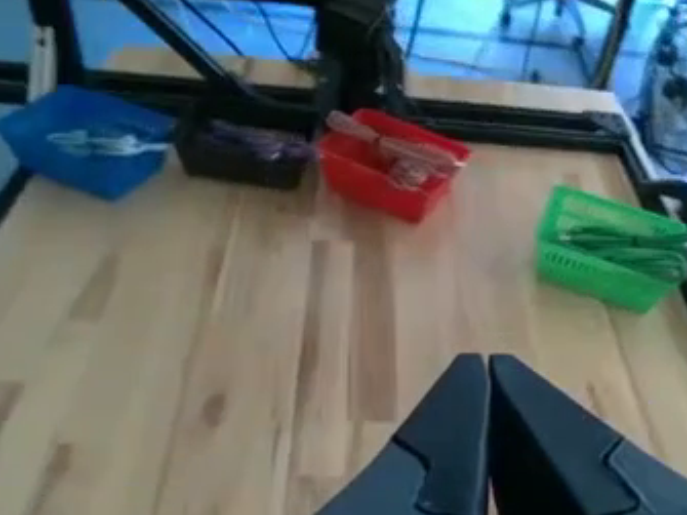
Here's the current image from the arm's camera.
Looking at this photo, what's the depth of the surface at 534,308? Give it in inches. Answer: 26.5 in
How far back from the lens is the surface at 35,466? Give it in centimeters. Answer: 53.3 cm
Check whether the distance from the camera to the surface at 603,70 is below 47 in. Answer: No
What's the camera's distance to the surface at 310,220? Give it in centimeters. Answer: 75.9 cm
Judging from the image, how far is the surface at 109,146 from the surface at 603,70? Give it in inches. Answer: 95.5 in
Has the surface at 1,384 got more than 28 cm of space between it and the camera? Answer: Yes
